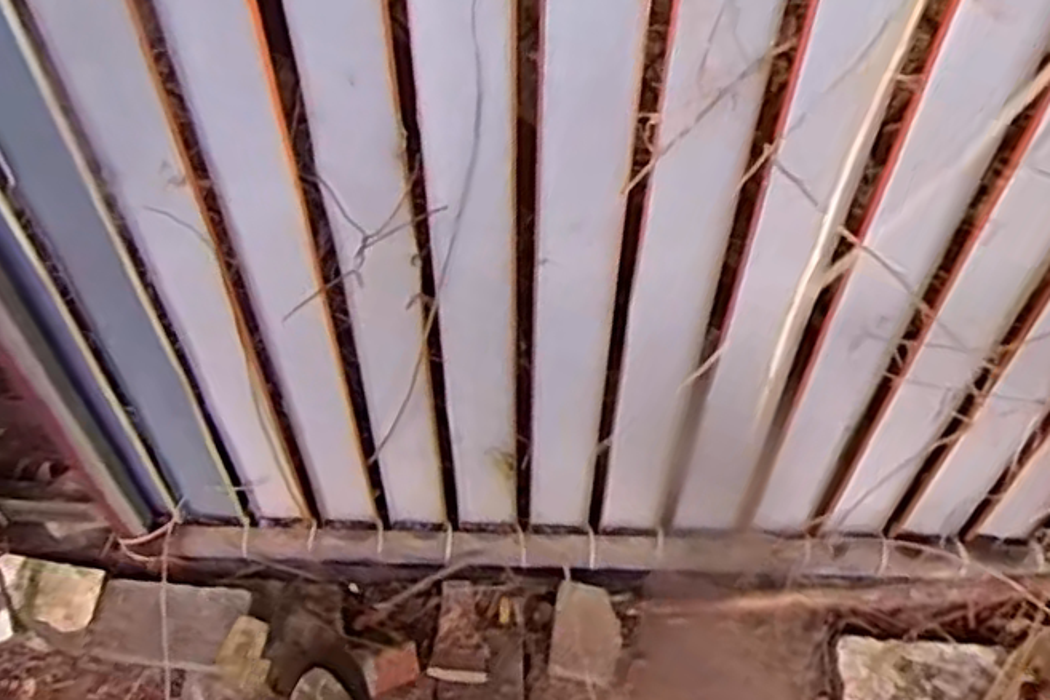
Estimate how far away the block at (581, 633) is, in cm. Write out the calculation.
Opposite edges: (586, 584), (587, 683)
True size ≈ 13.9 cm
Size in pixels = √((587 - 586)² + (683 - 584)²) = 99 px
Focal length ≈ 930 px
Distance = focal length × true size / size in pixels = 930 × 13.9 / 99 = 130.6 cm
